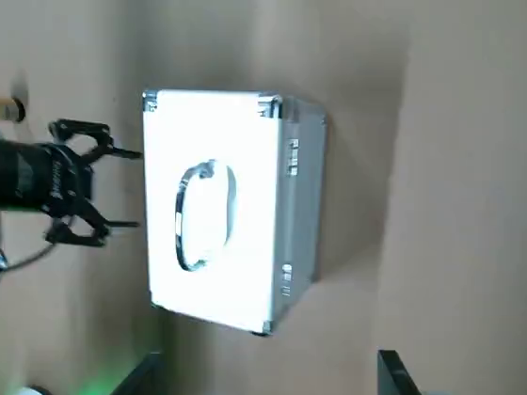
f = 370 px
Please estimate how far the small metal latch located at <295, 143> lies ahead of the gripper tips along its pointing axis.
Approximately 23.2cm
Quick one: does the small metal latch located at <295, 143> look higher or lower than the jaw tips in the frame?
Higher
